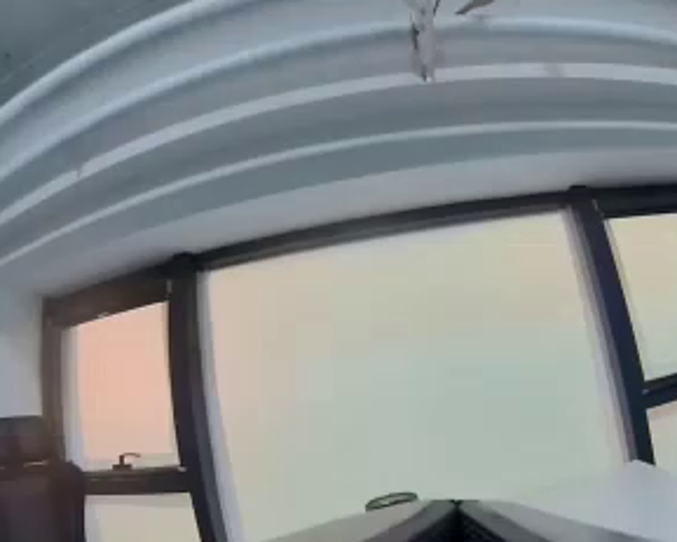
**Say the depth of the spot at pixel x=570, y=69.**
107.2 cm

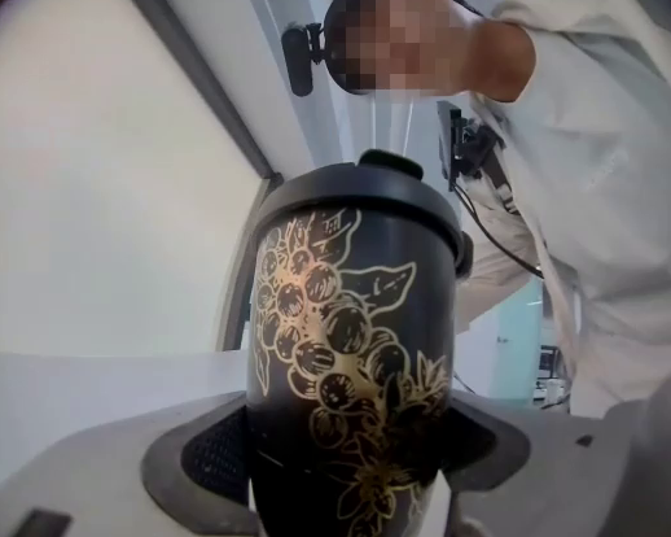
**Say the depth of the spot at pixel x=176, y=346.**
67.4 cm

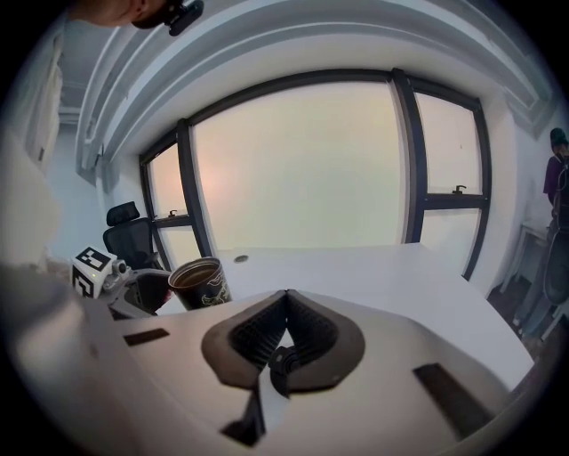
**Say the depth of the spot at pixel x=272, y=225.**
97.9 cm

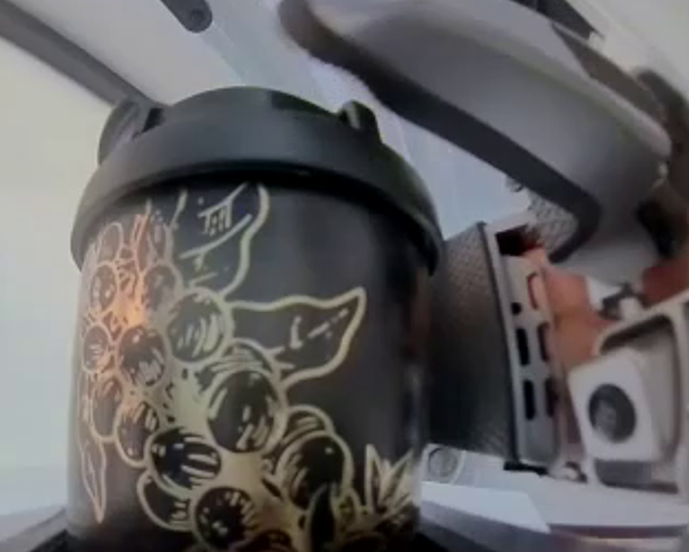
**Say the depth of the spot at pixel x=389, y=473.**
6.8 cm

